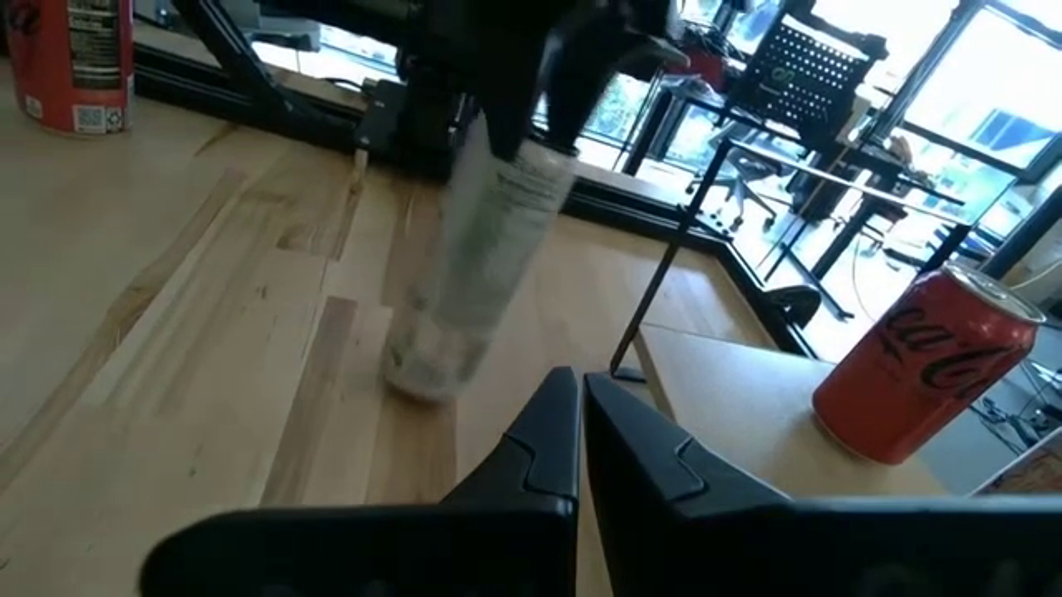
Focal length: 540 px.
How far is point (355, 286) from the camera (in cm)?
37.1
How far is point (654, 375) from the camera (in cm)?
34.2
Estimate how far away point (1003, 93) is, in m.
3.69
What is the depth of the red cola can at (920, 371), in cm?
30.6
